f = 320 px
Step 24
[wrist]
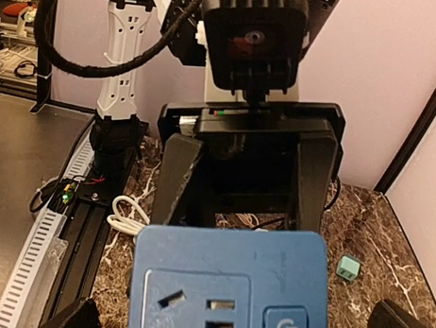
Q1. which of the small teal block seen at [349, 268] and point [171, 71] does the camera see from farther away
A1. point [171, 71]

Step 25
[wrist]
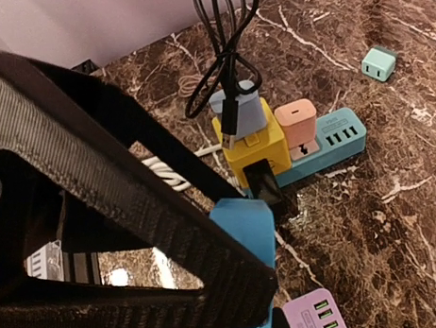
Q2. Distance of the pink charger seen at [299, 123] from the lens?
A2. approx. 12.8 inches

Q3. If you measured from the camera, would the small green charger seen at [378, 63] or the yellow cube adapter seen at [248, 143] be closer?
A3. the yellow cube adapter

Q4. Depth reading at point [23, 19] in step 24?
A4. approx. 38.3 inches

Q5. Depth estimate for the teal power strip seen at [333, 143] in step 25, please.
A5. approx. 13.6 inches

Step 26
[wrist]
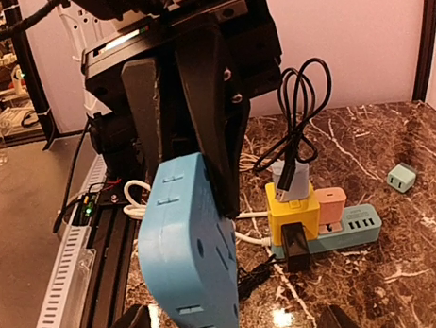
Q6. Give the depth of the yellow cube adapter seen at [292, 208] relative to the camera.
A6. approx. 14.7 inches

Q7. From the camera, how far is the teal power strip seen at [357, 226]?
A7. approx. 16.2 inches

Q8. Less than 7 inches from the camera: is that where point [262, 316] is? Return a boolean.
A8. false

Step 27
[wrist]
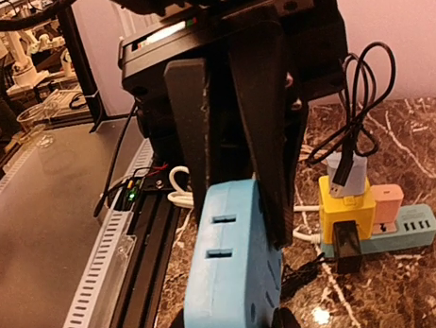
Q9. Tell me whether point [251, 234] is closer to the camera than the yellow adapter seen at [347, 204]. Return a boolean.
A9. true

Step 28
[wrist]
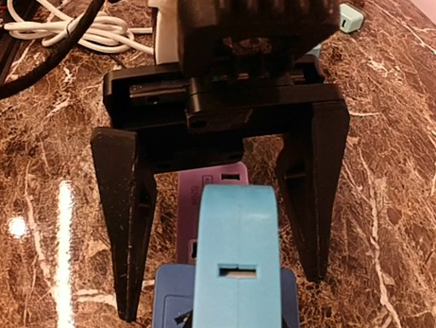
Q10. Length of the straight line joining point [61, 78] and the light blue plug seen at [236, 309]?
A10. approx. 13.3 inches

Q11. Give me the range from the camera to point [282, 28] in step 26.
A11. approx. 27.0 inches

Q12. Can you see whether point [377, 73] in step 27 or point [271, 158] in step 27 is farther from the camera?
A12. point [377, 73] in step 27

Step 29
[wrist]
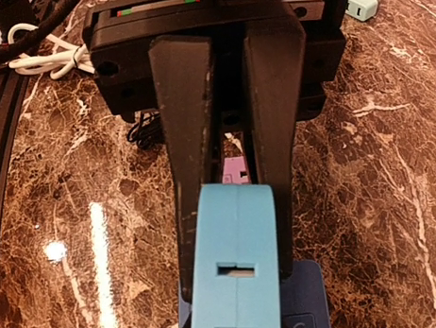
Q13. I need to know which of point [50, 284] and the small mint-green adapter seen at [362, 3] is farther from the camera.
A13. the small mint-green adapter seen at [362, 3]

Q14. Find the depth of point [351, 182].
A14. approx. 9.6 inches

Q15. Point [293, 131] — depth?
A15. approx. 3.6 inches

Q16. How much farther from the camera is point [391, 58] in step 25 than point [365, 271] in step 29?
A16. 7.4 inches

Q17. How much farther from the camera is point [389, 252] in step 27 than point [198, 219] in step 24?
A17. 7.7 inches

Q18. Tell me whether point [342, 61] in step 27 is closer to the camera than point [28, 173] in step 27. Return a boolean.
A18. true

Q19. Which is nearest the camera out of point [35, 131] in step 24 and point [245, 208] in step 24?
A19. point [245, 208] in step 24

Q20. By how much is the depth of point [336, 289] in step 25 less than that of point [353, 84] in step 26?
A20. 18.9 inches

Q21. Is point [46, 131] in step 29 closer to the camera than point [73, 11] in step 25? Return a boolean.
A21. true

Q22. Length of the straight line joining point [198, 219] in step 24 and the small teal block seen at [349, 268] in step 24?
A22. approx. 20.3 inches

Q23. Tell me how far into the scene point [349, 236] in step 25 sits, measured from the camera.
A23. approx. 12.4 inches

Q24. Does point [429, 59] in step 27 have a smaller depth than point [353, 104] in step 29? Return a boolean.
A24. false

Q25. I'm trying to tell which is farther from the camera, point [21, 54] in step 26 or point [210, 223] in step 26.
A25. point [21, 54] in step 26

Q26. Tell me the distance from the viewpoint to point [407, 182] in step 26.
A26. approx. 18.5 inches

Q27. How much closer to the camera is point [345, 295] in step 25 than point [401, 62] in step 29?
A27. 1.7 inches

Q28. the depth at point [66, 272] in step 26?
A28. approx. 17.1 inches

